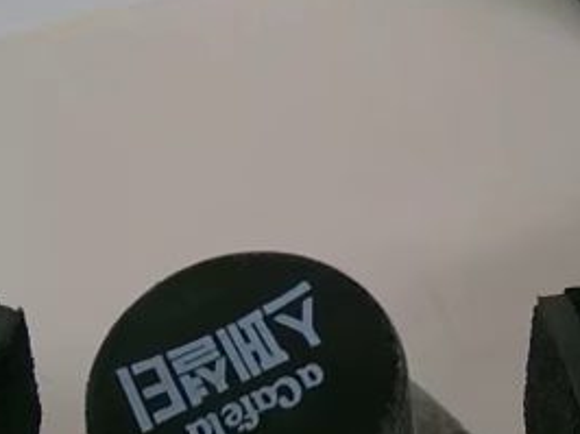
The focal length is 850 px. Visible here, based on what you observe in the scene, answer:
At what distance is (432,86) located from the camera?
0.38 meters

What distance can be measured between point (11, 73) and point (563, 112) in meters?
0.26

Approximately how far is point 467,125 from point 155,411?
28.4 cm

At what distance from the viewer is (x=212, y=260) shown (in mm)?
113

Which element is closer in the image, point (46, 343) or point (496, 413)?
point (496, 413)

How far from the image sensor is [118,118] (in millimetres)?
390

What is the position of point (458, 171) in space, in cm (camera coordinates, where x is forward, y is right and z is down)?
(34.4, 6.9, -1.9)

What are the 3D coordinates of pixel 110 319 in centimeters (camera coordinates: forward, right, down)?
(31.7, -6.6, 3.8)

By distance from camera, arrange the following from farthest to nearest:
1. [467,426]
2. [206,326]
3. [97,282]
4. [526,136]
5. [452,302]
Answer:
[526,136] > [97,282] > [452,302] > [467,426] > [206,326]

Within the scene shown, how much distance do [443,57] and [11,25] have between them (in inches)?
8.59

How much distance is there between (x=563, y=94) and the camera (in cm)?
36.6

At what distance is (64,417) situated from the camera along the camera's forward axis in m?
0.29

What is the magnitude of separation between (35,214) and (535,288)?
202mm

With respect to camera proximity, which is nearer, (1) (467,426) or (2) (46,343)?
(1) (467,426)

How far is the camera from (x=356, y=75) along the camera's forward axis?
39.1 centimetres

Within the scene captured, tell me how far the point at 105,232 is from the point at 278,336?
253 mm

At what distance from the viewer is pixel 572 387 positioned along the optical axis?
0.10m

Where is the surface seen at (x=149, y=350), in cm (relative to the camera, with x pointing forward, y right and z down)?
(10.5, -1.7, 1.6)

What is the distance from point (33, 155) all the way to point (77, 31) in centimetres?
8.8

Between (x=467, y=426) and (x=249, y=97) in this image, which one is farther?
(x=249, y=97)

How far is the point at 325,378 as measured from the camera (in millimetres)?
99

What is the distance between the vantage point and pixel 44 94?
407 millimetres

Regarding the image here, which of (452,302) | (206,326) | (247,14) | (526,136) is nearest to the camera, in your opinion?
(206,326)
